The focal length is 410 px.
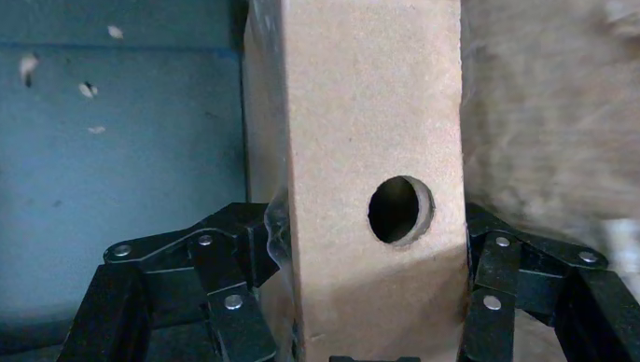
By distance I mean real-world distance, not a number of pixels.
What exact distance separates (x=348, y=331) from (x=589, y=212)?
77 mm

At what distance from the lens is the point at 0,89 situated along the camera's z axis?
234mm

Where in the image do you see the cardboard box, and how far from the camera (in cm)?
[368, 112], 10.6 cm

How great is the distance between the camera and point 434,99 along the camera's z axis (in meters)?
0.11

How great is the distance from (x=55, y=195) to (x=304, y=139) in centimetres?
21.8

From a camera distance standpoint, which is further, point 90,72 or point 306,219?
point 90,72

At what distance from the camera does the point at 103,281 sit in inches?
3.83

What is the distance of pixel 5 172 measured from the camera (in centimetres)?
24.1

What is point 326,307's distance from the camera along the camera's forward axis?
0.352 feet

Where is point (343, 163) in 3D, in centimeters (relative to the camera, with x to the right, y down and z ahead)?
(0.6, -0.5, 10.6)

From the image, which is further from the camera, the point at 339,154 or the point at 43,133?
the point at 43,133

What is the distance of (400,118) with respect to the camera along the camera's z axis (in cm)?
10.9

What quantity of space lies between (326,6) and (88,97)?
0.20 metres

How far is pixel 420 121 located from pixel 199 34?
0.20 metres

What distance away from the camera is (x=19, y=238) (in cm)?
24.9

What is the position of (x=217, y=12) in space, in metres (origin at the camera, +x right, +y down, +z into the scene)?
(-0.065, -0.107, 0.258)

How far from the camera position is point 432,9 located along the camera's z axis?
109 mm
